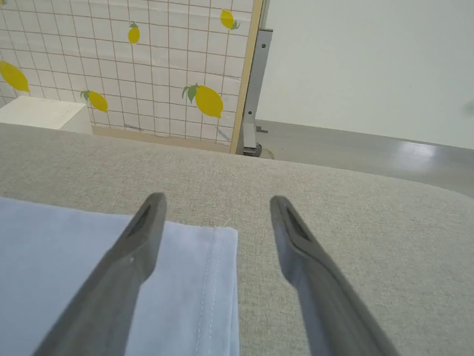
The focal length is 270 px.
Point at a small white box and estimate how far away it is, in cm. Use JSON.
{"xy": [28, 111], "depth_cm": 77.7}
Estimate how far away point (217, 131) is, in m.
0.835
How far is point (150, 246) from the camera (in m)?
0.085
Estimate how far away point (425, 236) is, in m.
0.242
